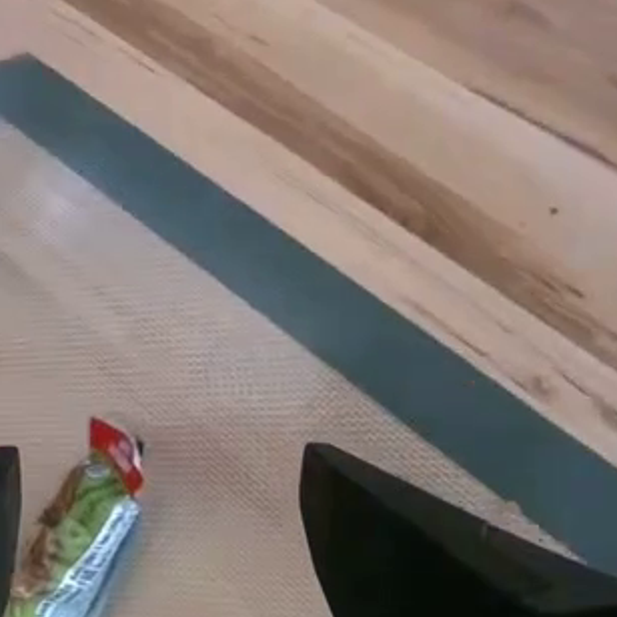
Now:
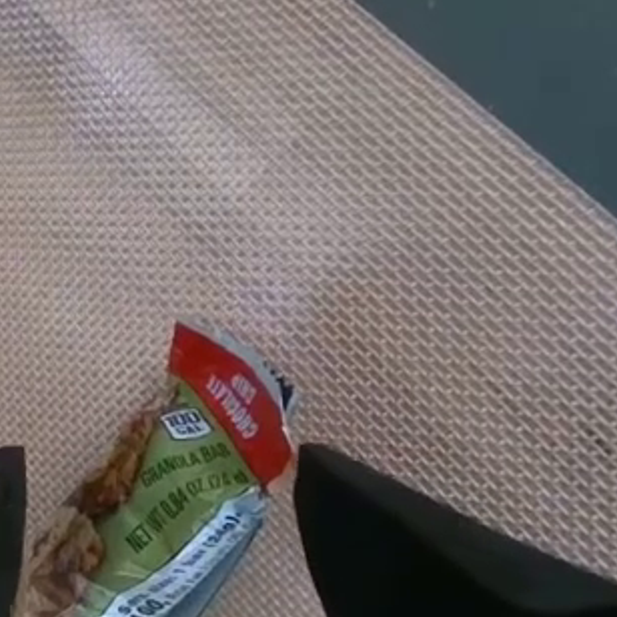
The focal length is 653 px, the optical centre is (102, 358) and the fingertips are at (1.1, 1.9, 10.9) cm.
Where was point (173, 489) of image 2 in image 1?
[89, 502]
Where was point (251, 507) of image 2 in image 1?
[129, 507]
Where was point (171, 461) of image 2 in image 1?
[88, 489]
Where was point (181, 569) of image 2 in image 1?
[99, 547]
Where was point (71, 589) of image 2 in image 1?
[43, 568]
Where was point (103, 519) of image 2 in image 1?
[56, 526]
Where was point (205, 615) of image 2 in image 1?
[122, 587]
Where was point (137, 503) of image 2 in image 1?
[72, 514]
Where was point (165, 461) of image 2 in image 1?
[86, 489]
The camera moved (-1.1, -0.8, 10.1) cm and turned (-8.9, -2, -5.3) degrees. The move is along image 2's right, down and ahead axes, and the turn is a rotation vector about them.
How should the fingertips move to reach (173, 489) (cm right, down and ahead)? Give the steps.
Match in image 1: (89, 502)
Lens distortion: small
Without the rotation = (89, 502) rotated by (8.9, 2, 5.3) degrees = (104, 398)
Disparity in y = 398 - 489 = -91 px
Pixels from centre = 398 - 358 = 40 px
Depth = (focal length * move down - pixels from centre * move ahead) / disparity = (653 * (-0.8) - 40 * 10.1) / (-91) = (-522.4 - 404) / (-91) = -926.4 / (-91) = 10.2 cm
Right of the camera = (x - centre x) * depth / focal length = (173 - 102) * 10.2 / 653 = 1.1 cm
Down from the camera = (y - centre y) * depth / focal length = (489 - 358) * 10.2 / 653 = 2.0 cm
Offset = (right, down, depth) - fingertips = (1.1, 2.0, 10.2) - (1.1, 1.9, 10.9) = (0.0, 0.1, -0.7) cm
If I closed now, would that point be between the fingertips? yes
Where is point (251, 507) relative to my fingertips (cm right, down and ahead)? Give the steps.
Match in image 1: (129, 507)
Lens distortion: small
Without the rotation = (129, 507) rotated by (8.9, 2, 5.3) degrees = (142, 406)
Disparity in x = 142 - 251 = -109 px
Pixels from centre = 142 - 102 = 40 px
Depth = (focal length * move right - pixels from centre * move ahead) / disparity = (653 * (-1.1) - 40 * 10.1) / (-109) = (-718.3 - 404) / (-109) = -1122.3 / (-109) = 10.3 cm
Right of the camera = (x - centre x) * depth / focal length = (251 - 102) * 10.3 / 653 = 2.4 cm
Down from the camera = (y - centre y) * depth / focal length = (507 - 358) * 10.3 / 653 = 2.4 cm
Offset = (right, down, depth) - fingertips = (2.4, 2.4, 10.3) - (1.1, 1.9, 10.9) = (1.3, 0.5, -0.6) cm
If I closed now, would that point be between the fingertips? yes
